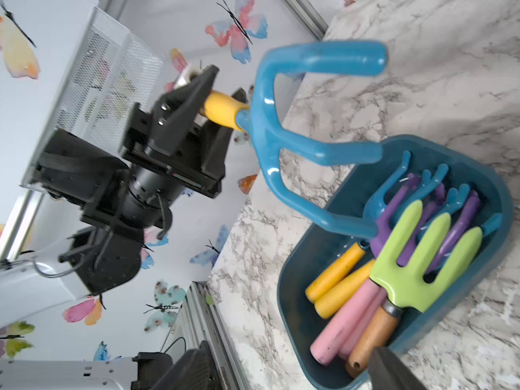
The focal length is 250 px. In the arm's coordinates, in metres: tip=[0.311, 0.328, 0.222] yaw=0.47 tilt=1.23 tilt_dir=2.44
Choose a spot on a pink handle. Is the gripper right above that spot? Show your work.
Pink handle: pixel (327, 344)
Where the gripper would land: (464, 387)
Gap right in the picture ≈ -0.103 m
Gap up in the picture ≈ 0.038 m
Picture right, in the arm's axes = (cos(yaw), sin(yaw)) = (cos(0.47), sin(0.47)) = (0.892, 0.453)
Picture up, in the arm's axes = (-sin(yaw), cos(yaw)) = (-0.453, 0.892)
Move = gap right × picture right + gap up × picture up = -0.103 × (0.892, 0.453) + 0.038 × (-0.453, 0.892) = (-0.109, -0.013) m
Goal = tip + move = (0.311, 0.328) + (-0.109, -0.013) = (0.202, 0.315) m
Length of the move = √((-0.109)² + (-0.013)²) = 0.110 m
Lined up (within 0.02 m)? 0.110 ≥ 0.02, so no
